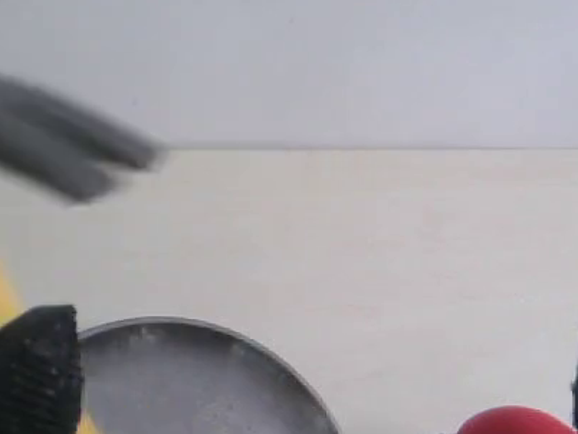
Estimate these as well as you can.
Query: Estimate the distance between the camera and the surface at (388,69). Measure in inches.
Result: 21.9 inches
Query: Give the depth of the surface at (286,424) relative to the camera. Measure in inches.
Result: 16.2 inches
Query: Along the viewing direction, how far away is the surface at (269,119)? Measure in inches.
Result: 22.0 inches
Query: Give me the depth of the surface at (397,147). Measure in inches.
Result: 25.6 inches
Query: Give me the depth of the surface at (532,286). Measure in inches.
Result: 23.3 inches
Query: need distance the surface at (397,147) to the surface at (269,119)
Measure in inches.
Result: 5.8 inches
Query: Looking at this photo, what's the depth of the surface at (186,71)? Measure in inches.
Result: 19.1 inches
